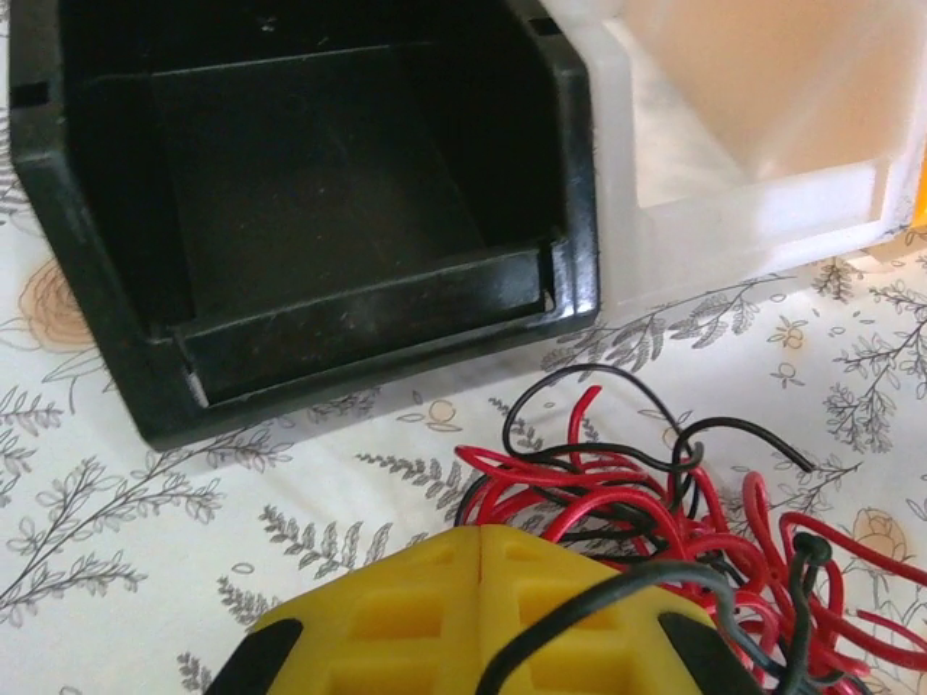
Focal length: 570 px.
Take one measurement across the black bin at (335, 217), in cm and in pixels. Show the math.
Real size ≈ 12.2 cm
Edge pixels: (41, 223), (596, 223)
Size in pixels = 596 − 41 = 555 px
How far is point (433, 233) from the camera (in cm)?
19.9
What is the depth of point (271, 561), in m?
0.145
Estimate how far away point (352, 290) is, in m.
0.135
